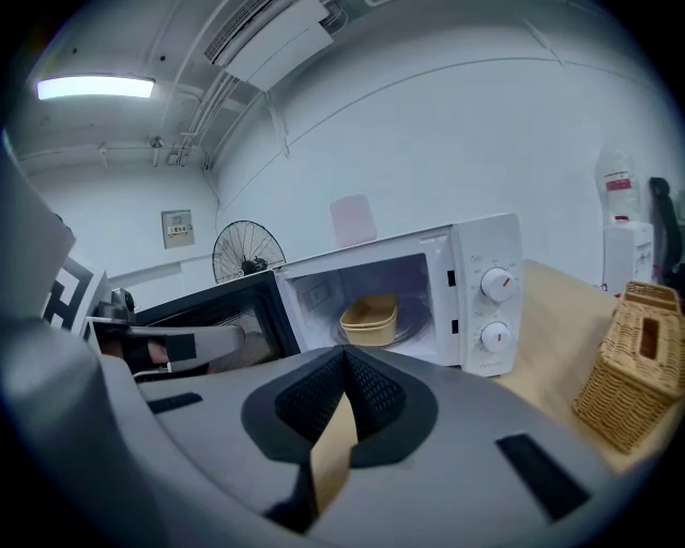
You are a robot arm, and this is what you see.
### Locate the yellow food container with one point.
(368, 318)

